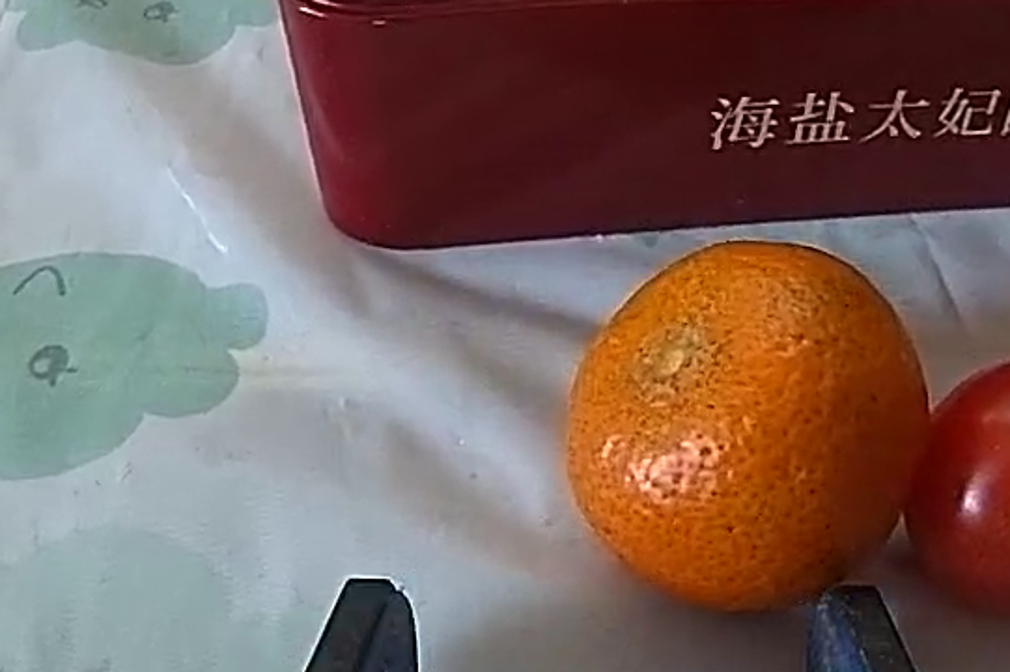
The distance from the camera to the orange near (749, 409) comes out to 11.5 cm.
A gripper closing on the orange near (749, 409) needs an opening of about 3.8 cm.
